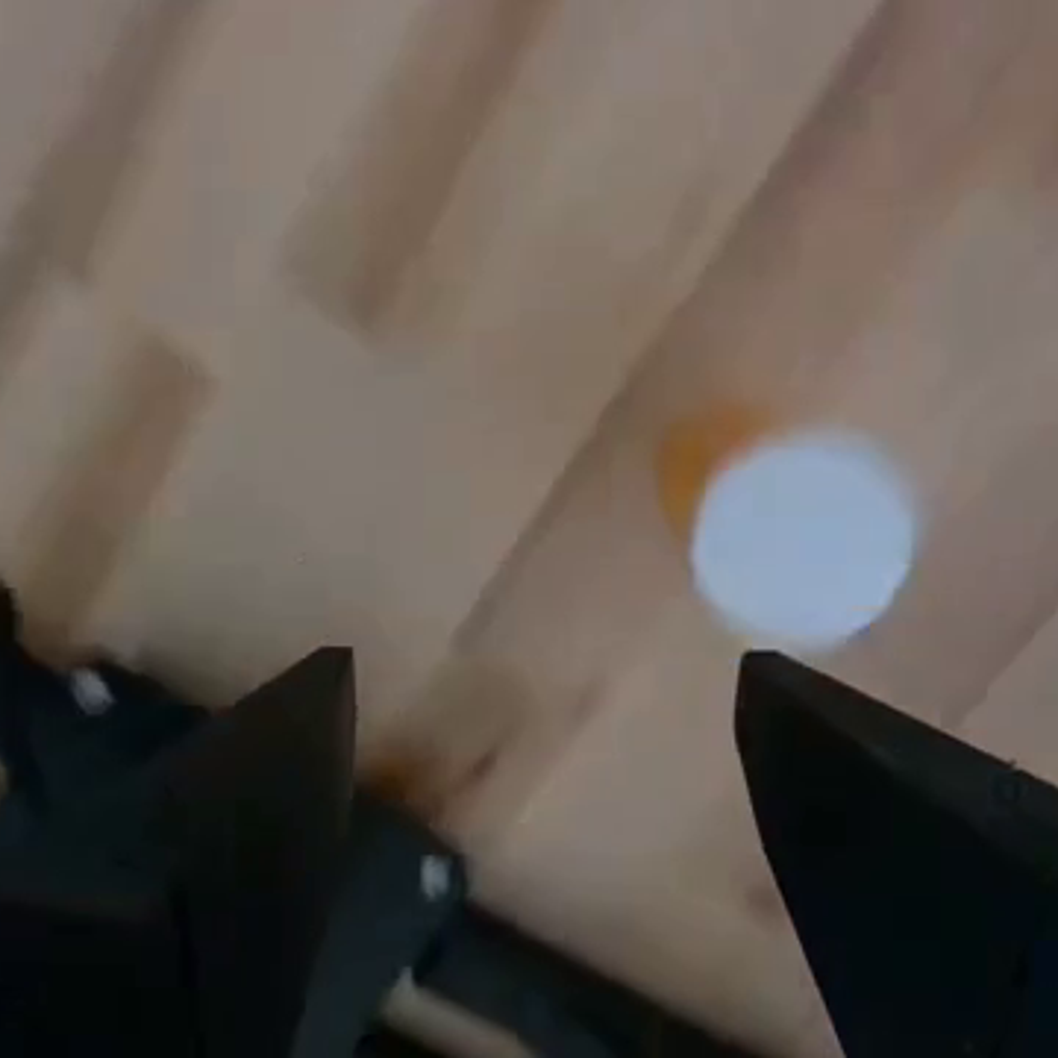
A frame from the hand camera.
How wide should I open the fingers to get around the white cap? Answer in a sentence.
The white cap measures 4.6 cm across.
